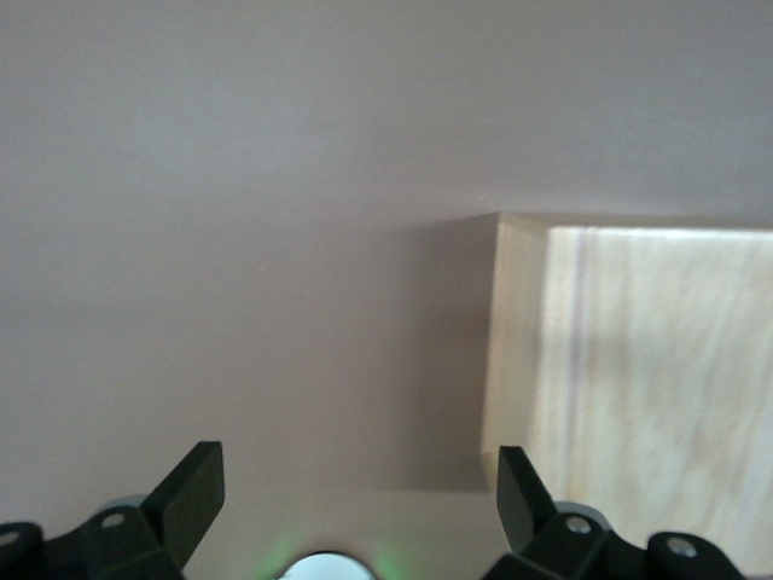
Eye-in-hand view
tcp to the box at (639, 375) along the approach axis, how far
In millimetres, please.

254

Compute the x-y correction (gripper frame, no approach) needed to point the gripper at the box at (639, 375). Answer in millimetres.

right 235, then down 32

